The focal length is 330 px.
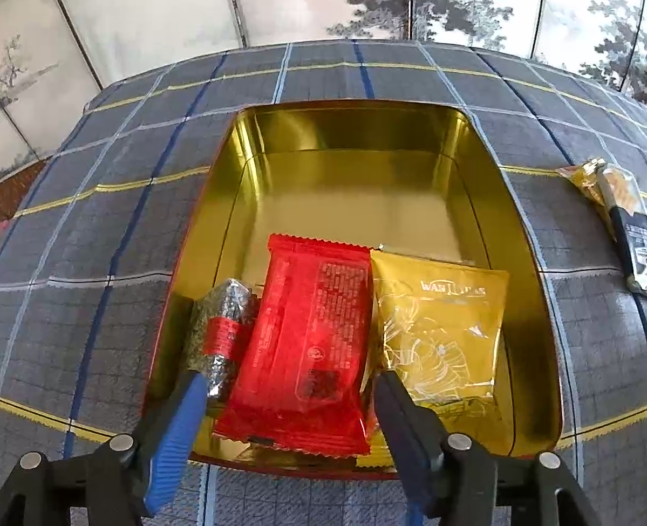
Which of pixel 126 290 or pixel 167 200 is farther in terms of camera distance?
pixel 167 200

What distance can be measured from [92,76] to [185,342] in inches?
44.42

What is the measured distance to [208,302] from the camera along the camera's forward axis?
156 millimetres

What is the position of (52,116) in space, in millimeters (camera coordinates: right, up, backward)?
(-984, 586, -846)

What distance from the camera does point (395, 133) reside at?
249 millimetres

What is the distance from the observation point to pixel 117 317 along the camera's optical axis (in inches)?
7.48

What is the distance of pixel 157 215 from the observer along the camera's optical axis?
242 millimetres

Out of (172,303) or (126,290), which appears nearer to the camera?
(172,303)

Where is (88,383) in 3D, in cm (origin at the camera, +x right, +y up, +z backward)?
(-14.9, -7.5, -16.3)

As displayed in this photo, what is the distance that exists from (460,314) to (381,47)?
18.13 inches

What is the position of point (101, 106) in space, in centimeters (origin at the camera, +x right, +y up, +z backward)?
(-35.2, 27.0, -41.2)

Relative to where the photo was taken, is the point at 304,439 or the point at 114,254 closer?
the point at 304,439

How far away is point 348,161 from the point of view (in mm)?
259

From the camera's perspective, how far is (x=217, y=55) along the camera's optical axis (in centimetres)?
45.6

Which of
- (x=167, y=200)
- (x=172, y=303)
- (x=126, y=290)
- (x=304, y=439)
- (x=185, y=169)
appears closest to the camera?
(x=304, y=439)

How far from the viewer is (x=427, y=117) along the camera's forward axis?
0.233 meters

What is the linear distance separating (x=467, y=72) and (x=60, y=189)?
542mm

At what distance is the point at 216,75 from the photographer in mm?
401

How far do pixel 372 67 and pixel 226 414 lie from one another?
16.74 inches

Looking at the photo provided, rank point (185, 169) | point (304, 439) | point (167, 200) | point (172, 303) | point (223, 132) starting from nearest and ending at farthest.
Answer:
point (304, 439), point (172, 303), point (167, 200), point (185, 169), point (223, 132)

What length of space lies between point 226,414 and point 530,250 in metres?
0.160

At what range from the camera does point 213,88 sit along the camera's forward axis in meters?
0.373

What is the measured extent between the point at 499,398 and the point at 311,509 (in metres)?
0.113
